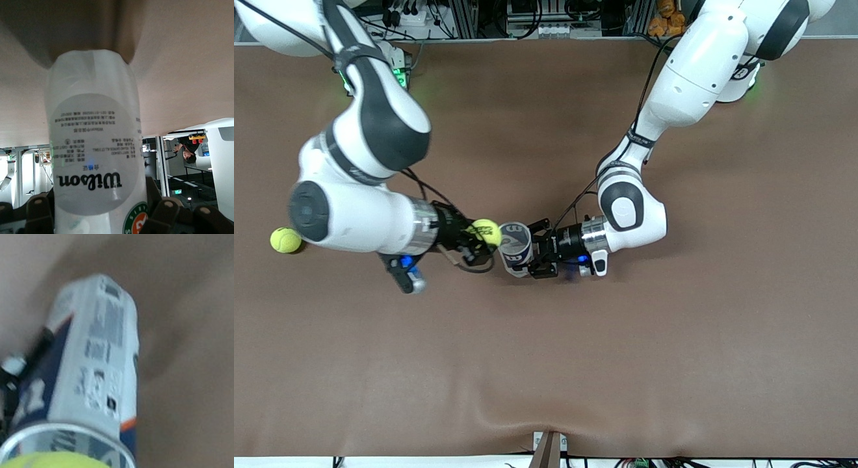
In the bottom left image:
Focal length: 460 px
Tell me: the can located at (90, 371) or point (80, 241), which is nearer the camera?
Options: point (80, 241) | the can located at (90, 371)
the can located at (90, 371)
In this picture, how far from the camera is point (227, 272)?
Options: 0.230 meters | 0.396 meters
0.396 meters
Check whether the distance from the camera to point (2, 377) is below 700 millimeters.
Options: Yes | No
Yes
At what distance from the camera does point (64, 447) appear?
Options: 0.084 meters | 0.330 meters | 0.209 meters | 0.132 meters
0.209 meters
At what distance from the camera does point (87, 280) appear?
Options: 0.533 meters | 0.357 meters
0.357 meters
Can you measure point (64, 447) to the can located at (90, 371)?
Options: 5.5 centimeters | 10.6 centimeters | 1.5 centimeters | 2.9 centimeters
5.5 centimeters
